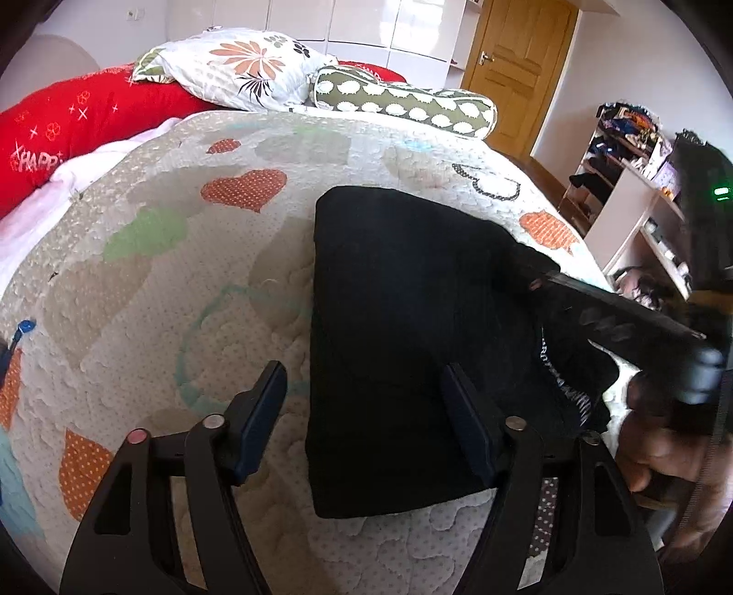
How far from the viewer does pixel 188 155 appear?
11.61 inches

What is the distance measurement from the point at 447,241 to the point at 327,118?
404 mm

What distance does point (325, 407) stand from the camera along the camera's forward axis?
4.04 inches

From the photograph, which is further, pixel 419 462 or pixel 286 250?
pixel 286 250

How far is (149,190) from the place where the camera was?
0.782 ft

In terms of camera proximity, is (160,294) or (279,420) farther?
(160,294)

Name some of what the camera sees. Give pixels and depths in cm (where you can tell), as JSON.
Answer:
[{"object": "black pants", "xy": [403, 330], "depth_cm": 12.4}, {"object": "floral pillow", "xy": [238, 69]}, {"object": "green spotted bolster", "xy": [403, 101], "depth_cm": 47.4}, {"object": "red pillow", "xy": [69, 133]}, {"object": "wooden door", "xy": [518, 60]}, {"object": "heart-patterned quilt", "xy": [183, 275], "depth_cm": 17.1}]

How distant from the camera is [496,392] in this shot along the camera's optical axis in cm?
11.8

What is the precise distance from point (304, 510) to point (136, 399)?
0.106 metres

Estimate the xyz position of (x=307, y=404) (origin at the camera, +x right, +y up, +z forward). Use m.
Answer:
(-0.028, -0.052, 0.132)

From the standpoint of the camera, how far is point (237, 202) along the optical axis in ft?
0.775

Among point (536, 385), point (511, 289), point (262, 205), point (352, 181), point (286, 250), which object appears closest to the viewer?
point (536, 385)

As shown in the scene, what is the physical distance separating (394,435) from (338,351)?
0.041 m

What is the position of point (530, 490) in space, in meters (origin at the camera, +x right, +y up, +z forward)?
(0.039, -0.044, 0.045)

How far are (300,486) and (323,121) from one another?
494 millimetres

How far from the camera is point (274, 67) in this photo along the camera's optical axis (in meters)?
0.456

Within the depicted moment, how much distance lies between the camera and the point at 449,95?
18.70 inches

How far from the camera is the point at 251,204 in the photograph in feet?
0.776
